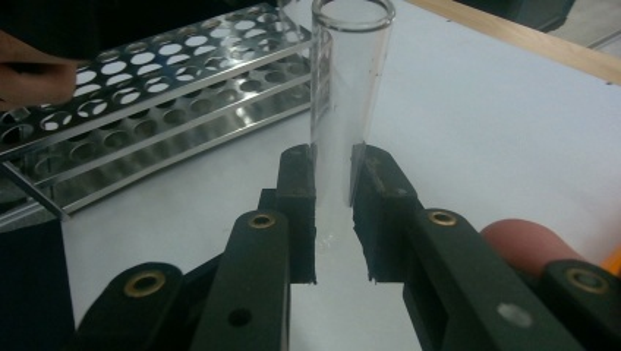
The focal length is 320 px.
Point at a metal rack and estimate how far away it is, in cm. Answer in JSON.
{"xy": [179, 91], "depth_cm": 23.2}
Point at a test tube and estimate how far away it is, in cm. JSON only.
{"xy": [356, 59], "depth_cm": 5.5}
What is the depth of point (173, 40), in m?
0.28
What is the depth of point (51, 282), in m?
0.23
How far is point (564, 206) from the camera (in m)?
0.23
